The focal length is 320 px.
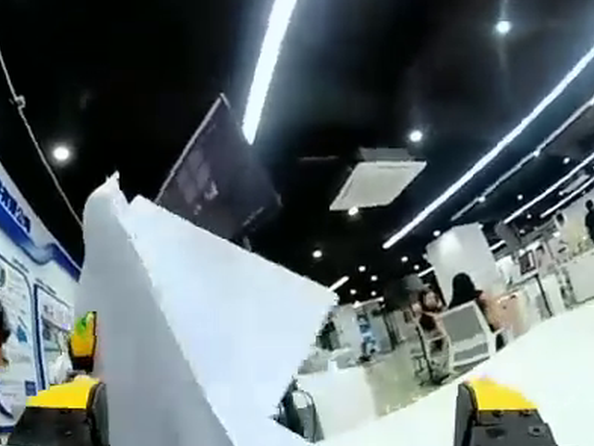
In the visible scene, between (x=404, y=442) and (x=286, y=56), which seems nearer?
(x=404, y=442)

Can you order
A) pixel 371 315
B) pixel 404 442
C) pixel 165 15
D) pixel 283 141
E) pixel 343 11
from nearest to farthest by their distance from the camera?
pixel 404 442 → pixel 165 15 → pixel 343 11 → pixel 283 141 → pixel 371 315

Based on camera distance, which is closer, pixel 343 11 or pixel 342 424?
pixel 342 424

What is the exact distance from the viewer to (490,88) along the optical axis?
2931 millimetres

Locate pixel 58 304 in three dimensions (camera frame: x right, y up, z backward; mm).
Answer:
(-2304, -757, -2367)

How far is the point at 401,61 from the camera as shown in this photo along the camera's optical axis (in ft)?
8.201

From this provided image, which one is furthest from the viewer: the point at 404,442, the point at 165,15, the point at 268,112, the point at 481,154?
the point at 481,154

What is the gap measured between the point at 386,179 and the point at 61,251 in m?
3.711

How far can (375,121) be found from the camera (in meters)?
3.140

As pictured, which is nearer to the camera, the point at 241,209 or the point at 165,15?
the point at 241,209

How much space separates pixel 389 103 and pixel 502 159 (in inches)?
111.63

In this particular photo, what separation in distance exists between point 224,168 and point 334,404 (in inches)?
65.45

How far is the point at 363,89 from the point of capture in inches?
107.30

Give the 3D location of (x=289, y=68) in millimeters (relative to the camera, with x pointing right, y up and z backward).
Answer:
(-48, 1244, -2352)

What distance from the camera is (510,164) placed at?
4.533 meters

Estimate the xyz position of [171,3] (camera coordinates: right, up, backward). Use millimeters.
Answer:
(-772, 1426, -1568)

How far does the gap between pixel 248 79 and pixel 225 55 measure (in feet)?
1.006

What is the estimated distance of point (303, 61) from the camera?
7.601 feet

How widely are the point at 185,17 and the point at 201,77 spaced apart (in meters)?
0.550

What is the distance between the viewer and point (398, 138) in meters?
3.446

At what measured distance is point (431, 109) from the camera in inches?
122.50

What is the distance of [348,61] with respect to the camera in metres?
2.411

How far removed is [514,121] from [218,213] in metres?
4.405
